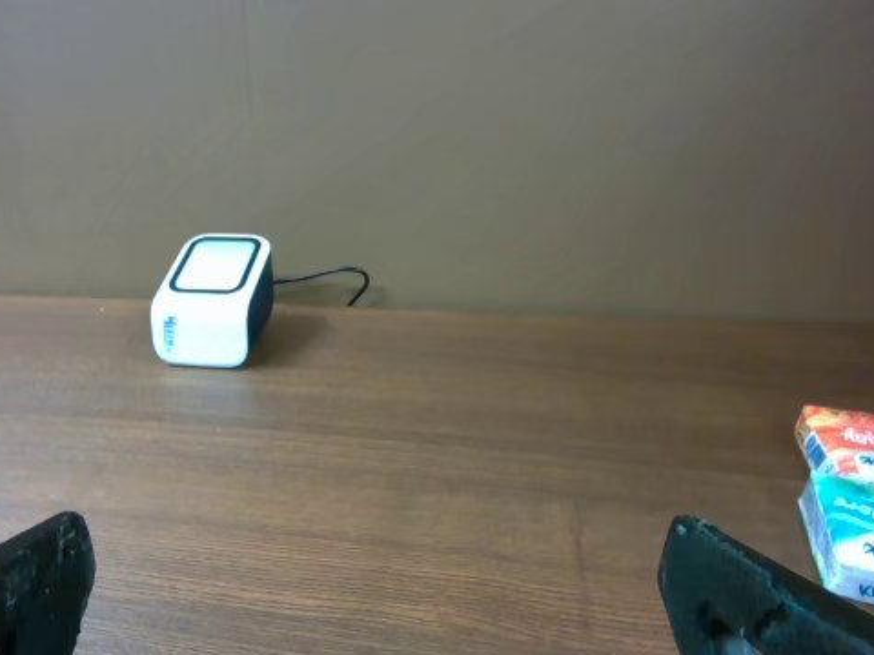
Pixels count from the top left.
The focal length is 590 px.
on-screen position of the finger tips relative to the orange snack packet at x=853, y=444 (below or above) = below
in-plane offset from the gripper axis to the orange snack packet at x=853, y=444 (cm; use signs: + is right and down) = [29.5, 14.7]
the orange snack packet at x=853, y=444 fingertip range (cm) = 40.2
